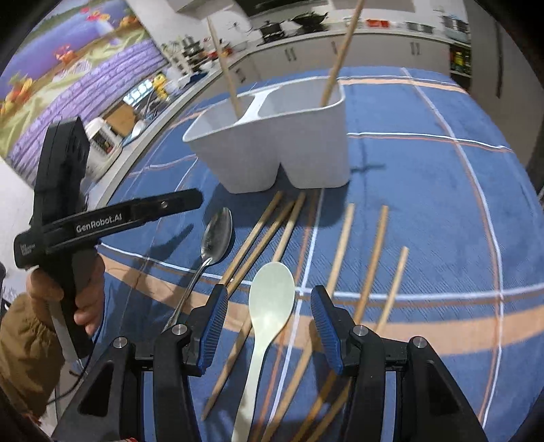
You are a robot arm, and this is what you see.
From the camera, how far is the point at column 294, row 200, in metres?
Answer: About 0.208 metres.
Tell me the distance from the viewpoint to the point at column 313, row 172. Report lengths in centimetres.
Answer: Close to 18.6 centimetres.
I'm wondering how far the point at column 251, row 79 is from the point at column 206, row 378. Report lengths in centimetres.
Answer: About 211.3 centimetres.
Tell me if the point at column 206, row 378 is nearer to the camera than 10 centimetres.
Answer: No
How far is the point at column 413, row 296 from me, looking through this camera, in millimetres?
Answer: It's roughly 123 millimetres from the lens.
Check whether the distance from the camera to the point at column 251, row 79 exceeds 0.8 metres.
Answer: Yes
